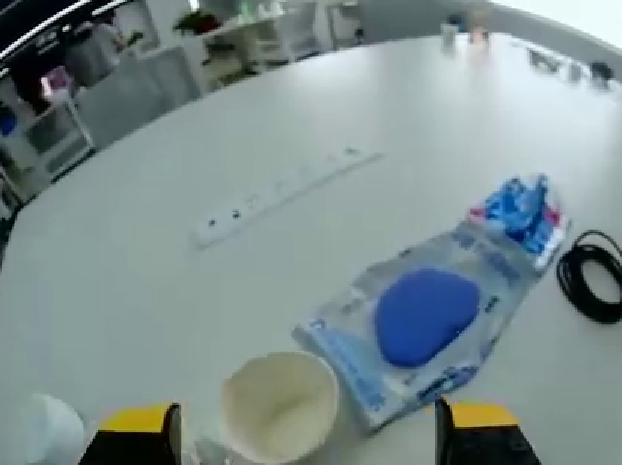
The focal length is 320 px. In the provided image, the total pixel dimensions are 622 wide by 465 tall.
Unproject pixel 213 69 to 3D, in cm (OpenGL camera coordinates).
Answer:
(-127.9, 223.4, -378.8)

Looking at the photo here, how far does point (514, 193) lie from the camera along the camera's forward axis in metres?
0.352

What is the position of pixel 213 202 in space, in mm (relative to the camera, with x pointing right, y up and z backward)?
(-139, 45, -443)

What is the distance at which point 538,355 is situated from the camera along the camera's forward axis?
0.220 m

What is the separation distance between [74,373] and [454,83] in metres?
0.916

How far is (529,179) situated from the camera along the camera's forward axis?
388 millimetres

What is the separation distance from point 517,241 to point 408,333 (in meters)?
0.165

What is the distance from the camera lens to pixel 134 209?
47.5 cm

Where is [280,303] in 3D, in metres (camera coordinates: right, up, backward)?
(-0.029, -0.069, -0.305)

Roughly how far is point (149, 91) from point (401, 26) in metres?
2.385

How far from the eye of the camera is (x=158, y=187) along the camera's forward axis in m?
0.508

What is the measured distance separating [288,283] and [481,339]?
19.4 cm

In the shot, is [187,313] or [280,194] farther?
[280,194]

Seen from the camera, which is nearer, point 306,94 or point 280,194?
point 280,194

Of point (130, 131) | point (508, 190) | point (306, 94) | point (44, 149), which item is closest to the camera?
point (508, 190)

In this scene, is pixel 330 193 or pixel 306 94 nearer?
pixel 330 193

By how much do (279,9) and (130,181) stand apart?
110.53 inches

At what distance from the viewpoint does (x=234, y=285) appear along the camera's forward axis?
33.0 cm

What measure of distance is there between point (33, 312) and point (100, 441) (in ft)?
1.547

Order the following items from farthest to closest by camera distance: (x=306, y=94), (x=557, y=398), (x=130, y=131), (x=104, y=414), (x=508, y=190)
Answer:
(x=130, y=131) > (x=306, y=94) > (x=508, y=190) > (x=104, y=414) > (x=557, y=398)

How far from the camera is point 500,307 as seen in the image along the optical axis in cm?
25.4

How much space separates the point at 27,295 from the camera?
1.247 feet

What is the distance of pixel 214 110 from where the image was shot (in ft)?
2.380
